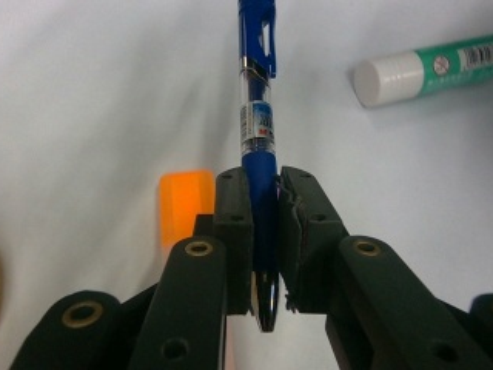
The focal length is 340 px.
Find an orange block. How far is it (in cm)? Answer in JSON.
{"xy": [187, 188], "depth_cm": 15.1}
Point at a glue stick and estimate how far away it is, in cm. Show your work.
Position in the image: (399, 76)
Endpoints: (442, 45), (451, 87)
Size in the image = sqrt((451 - 442)^2 + (87 - 45)^2) = 43 px
Physical size ≈ 2.3 cm
Depth = focal length * physical size / size in the image = 340 * 2.3 / 43 = 18.2 cm
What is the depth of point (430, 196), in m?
0.170
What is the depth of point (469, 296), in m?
0.150
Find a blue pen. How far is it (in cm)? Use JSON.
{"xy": [261, 165], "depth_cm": 9.4}
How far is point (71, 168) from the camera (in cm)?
17.6
